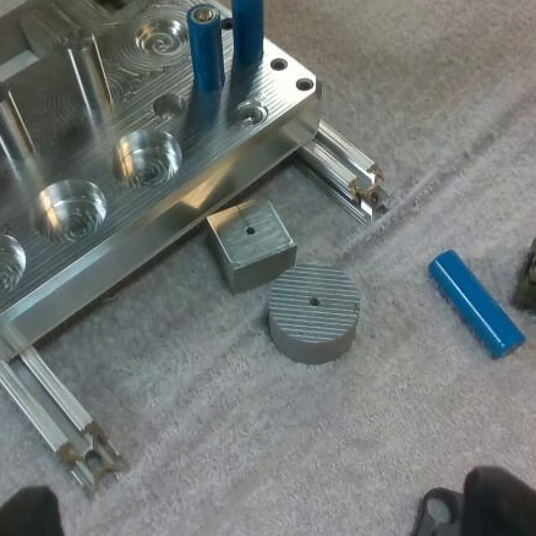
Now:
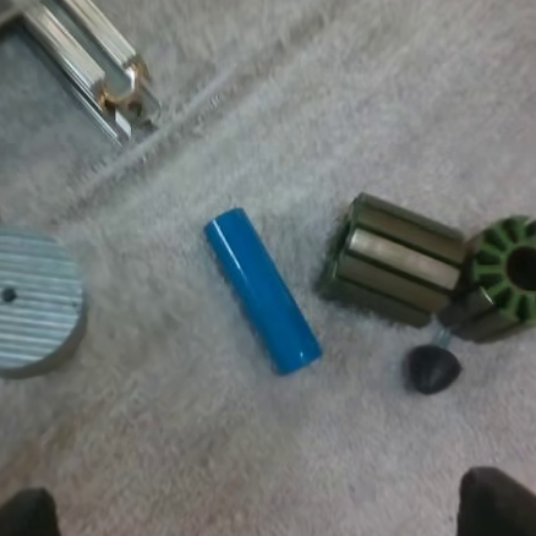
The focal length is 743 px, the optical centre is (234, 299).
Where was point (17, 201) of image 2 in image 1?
[304, 259]
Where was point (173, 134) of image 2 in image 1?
[400, 212]
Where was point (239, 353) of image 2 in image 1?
[462, 345]
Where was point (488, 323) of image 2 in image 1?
out of view
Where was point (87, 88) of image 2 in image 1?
[345, 186]
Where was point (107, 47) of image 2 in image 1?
[353, 162]
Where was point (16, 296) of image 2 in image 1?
[319, 301]
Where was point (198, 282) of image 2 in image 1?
[428, 301]
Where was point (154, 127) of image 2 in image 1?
[387, 209]
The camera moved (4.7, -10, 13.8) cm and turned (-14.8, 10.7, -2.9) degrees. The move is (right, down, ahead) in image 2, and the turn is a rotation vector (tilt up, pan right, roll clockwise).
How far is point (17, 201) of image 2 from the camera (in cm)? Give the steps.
Same point in image 1: (304, 259)
Lens distortion: small
Corrected for the turn = (304, 259) rotated by (14.8, -10.7, 2.9) degrees = (171, 59)
Disparity in x = 171 − 17 = 154 px
Pixels from centre = 171 − 234 = -63 px
Depth = (focal length × move right − pixels from centre × move ahead) / disparity = (743 × 4.7 − (-63) × 13.8) / 154 = (3492.1 − (-869.4)) / 154 = 4361.5 / 154 = 28.3 cm
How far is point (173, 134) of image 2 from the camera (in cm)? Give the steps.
Same point in image 1: (400, 212)
Lens distortion: small
Corrected for the turn = (400, 212) rotated by (14.8, -10.7, 2.9) degrees = (273, 17)
Disparity in y = 17 − 134 = -117 px
Pixels from centre = 17 − 299 = -282 px
Depth = (focal length × move down − pixels from centre × move ahead) / disparity = (743 × (-10) − (-282) × 13.8) / (-117) = (-7430 − (-3891.6)) / (-117) = -3538.4 / (-117) = 30.2 cm
